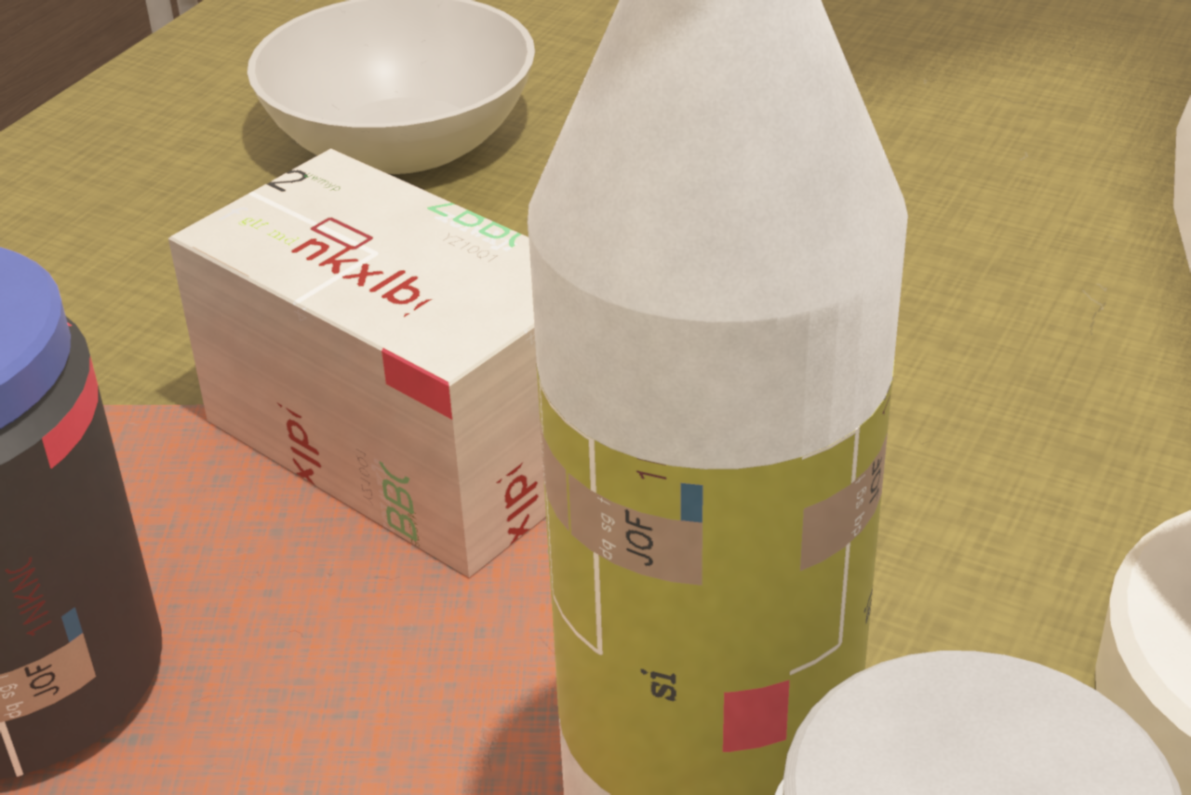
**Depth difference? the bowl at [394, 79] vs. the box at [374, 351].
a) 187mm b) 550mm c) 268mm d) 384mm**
c

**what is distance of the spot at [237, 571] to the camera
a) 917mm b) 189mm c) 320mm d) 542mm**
d

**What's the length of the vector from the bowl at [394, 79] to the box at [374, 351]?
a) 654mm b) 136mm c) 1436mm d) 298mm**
d

